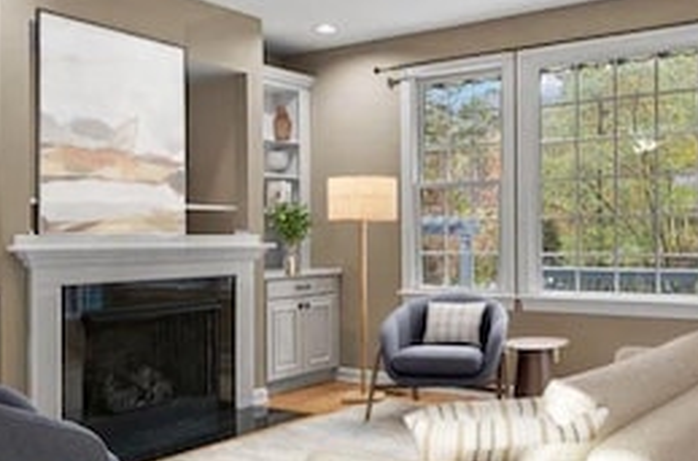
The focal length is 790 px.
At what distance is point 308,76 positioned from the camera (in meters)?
6.54

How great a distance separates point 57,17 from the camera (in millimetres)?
4479

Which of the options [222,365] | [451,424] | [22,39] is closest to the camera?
[451,424]

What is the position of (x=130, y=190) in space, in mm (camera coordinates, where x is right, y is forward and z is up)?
(-1215, 4784, 228)

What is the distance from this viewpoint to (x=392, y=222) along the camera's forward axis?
6.06 m

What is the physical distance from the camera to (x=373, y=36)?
240 inches

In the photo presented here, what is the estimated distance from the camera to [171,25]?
5104mm

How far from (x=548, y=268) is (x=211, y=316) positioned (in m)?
2.23

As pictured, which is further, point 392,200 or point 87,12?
point 392,200

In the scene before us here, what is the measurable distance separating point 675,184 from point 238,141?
2938mm

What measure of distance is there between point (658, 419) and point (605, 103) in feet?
12.1

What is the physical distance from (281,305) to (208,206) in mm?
893

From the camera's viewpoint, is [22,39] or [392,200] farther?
[392,200]

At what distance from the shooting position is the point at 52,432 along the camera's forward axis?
2371mm

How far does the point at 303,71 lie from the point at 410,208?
1566 mm

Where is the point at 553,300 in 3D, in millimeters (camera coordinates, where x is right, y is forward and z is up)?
(1389, 5176, -471)

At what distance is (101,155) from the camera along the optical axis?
466cm

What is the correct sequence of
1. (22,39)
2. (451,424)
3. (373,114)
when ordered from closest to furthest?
(451,424), (22,39), (373,114)

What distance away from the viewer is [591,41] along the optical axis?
4.99 meters

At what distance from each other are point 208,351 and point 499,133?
8.01 ft

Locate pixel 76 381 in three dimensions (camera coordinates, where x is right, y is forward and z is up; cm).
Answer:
(-141, 445, -81)

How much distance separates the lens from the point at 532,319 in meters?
5.31

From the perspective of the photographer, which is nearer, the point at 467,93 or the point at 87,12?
the point at 87,12
